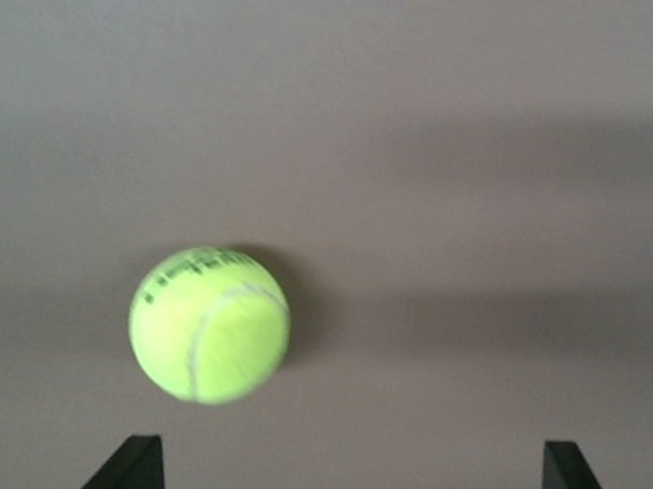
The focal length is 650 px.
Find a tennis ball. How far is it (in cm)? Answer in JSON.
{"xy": [208, 315], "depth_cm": 27.9}
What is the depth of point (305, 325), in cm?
33.7
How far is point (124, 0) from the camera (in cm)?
29.3
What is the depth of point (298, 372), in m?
0.345
